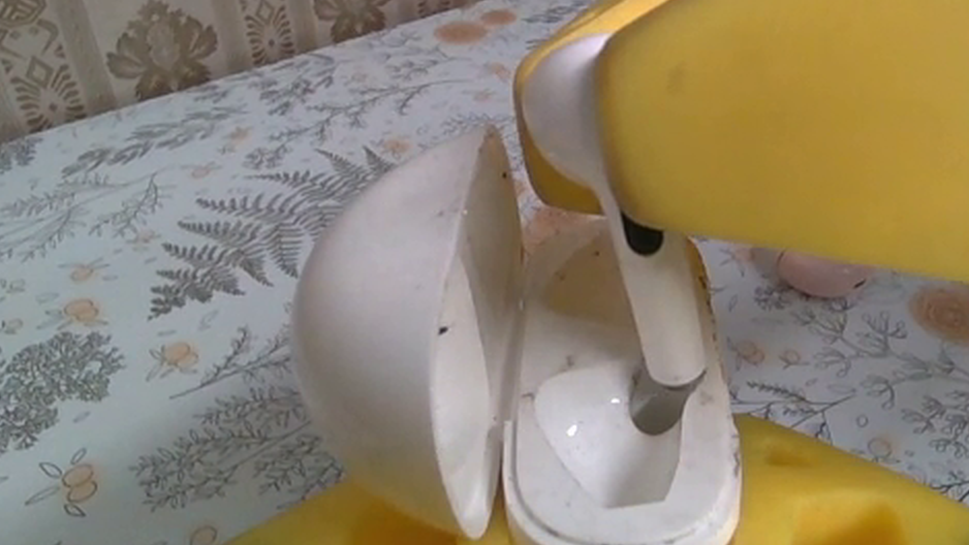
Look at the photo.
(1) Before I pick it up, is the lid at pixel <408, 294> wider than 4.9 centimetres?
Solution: No.
